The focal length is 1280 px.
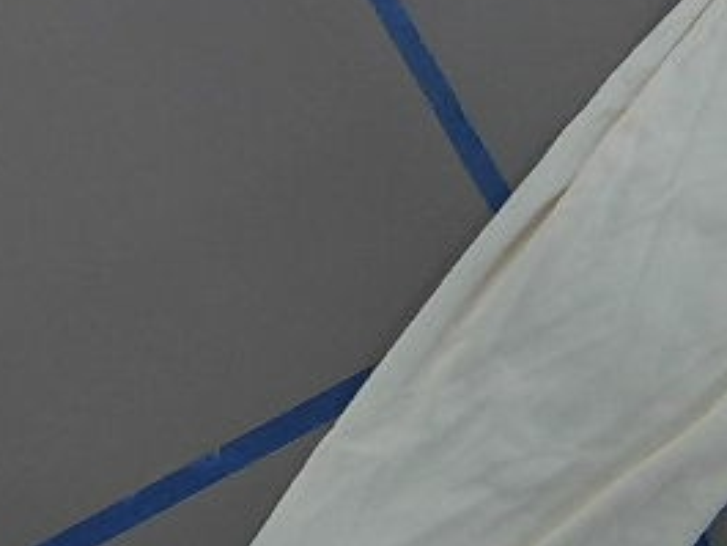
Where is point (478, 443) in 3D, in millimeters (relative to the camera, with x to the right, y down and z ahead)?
(39, 58, 453)

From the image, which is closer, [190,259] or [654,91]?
[190,259]

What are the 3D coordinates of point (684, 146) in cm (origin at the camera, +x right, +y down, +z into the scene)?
(11.4, -4.6, 48.0)

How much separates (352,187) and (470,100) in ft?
0.180

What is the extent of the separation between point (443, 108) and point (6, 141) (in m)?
0.159

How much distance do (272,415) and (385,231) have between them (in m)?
0.077

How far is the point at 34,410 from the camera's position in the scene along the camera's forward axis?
1.424 ft

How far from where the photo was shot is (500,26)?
48.0 cm

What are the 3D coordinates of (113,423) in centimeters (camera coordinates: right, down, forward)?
(-8.6, 5.2, 43.7)

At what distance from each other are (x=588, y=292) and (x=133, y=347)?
0.529 feet

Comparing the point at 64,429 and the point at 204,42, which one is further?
the point at 204,42

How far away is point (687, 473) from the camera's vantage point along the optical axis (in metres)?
0.461

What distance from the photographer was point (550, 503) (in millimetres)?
453

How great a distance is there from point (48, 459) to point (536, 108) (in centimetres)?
21.6

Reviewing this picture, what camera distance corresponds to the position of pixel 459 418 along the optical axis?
45.3 cm

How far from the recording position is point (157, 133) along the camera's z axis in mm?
455

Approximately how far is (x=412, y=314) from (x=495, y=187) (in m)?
0.055

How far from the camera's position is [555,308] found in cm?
46.4

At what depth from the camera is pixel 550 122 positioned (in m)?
0.477

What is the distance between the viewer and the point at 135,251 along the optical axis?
1.468 feet

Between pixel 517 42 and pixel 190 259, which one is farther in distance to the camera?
pixel 517 42
